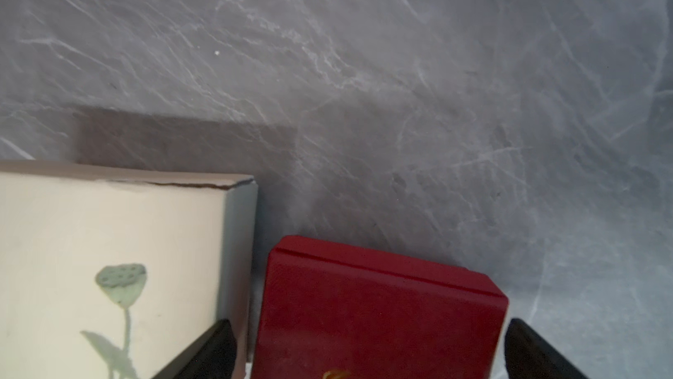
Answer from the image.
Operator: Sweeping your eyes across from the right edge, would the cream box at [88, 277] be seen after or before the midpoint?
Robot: After
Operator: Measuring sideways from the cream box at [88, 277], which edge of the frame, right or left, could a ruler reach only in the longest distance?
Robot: Right
